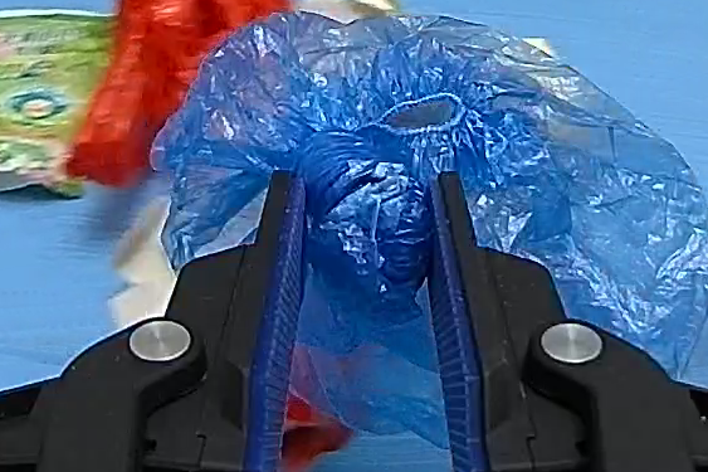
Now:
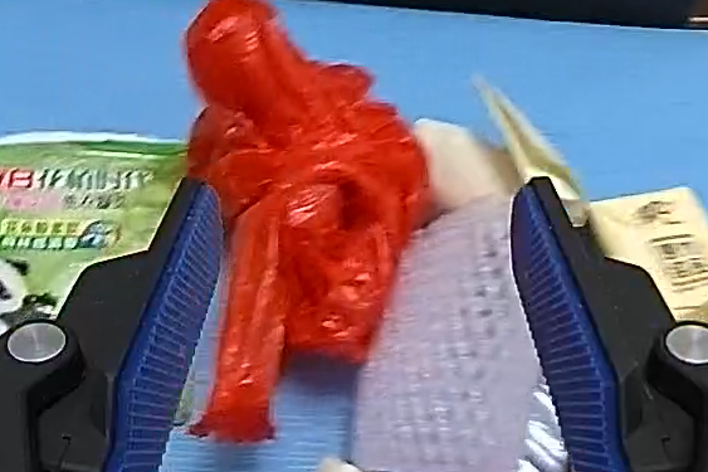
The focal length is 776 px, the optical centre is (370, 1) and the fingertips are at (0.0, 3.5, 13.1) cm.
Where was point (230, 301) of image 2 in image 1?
[105, 75]
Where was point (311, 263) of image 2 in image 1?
[168, 50]
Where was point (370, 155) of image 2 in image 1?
out of view
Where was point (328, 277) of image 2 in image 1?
[179, 62]
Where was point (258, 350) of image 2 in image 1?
[117, 105]
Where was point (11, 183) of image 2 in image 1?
out of view
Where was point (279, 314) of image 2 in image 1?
[139, 83]
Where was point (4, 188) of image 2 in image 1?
out of view
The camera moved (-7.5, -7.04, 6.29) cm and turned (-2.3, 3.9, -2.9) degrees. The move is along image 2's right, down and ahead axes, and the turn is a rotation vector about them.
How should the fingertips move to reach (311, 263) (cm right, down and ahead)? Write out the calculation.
Match in image 1: (168, 50)
Lens distortion: small
With the camera's turn undone = (168, 50) rotated by (2.3, -3.9, 2.9) degrees = (109, 8)
Shift in y = 8 - 263 = -255 px
Pixels from centre = 8 - 1 = 7 px
Depth = (focal length * move down - pixels from centre * move ahead) / shift = (776 * (-7.04) - 7 * 6.29) / (-255) = (-5463.04 - 44.03) / (-255) = -5507.07 / (-255) = 21.6 cm
Right of the camera: about -1.7 cm
Down from the camera: about 7.6 cm
Offset = (right, down, depth) - fingertips = (-1.7, 7.6, 21.6) - (0.0, 3.5, 13.1) = (-1.7, 4.1, 8.5) cm
Is that point where the fingertips would close? no
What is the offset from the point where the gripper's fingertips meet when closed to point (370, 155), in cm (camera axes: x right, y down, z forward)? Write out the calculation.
Match in image 1: out of view, so can't triangulate
Depth: about 23.4 cm
Right of the camera = (x - centre x) * depth / focal length = (370 - 370) * 23.4 / 776 = 0.0 cm
Down from the camera = (y - centre y) * depth / focal length = (155 - 1) * 23.4 / 776 = 4.6 cm
Offset = (right, down, depth) - fingertips = (0.0, 4.6, 23.4) - (0.0, 3.5, 13.1) = (0.0, 1.1, 10.3) cm
Is that point where the fingertips would close? no
